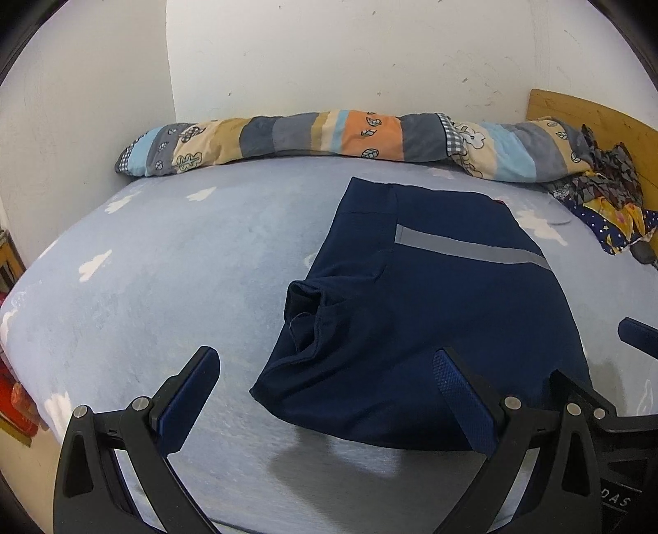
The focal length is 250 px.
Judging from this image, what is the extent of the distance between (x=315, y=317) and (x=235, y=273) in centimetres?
16.4

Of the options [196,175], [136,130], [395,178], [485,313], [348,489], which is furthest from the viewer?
[136,130]

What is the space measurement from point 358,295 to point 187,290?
0.20 meters

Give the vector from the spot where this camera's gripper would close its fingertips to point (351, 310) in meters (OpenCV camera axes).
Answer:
(0.016, -0.012, 0.031)

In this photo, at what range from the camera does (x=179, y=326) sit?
0.22 meters

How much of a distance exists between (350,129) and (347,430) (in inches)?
27.03

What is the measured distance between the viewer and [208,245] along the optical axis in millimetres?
332

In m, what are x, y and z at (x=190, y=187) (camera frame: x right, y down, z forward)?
(-0.367, -0.238, 0.575)

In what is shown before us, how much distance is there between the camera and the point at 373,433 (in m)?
0.12

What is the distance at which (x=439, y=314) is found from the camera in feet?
0.56

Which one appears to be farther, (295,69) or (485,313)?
(295,69)

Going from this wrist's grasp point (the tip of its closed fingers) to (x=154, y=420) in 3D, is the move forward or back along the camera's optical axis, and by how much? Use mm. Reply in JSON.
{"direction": "back", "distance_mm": 77}

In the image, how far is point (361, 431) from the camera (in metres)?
0.12

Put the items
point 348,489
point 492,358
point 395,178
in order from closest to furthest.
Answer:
point 348,489
point 492,358
point 395,178

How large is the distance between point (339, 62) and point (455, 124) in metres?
0.68

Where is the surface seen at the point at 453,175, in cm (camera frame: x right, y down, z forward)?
(33.4, -26.4, 56.8)

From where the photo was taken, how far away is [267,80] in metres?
0.91

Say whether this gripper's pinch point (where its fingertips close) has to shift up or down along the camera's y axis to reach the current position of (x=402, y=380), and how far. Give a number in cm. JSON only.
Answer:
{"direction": "down", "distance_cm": 2.8}

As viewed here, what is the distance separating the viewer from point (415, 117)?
59.3 cm

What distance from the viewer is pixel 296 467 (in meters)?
0.13

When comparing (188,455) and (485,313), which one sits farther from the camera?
(485,313)

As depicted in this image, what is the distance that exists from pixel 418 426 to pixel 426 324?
0.07 m

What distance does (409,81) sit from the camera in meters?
0.86

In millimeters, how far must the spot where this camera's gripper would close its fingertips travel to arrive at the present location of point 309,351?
12

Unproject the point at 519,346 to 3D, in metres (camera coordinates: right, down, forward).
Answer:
(0.146, 0.054, 0.145)

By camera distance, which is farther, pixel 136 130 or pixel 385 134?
pixel 136 130

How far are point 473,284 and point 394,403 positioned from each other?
12.9 centimetres
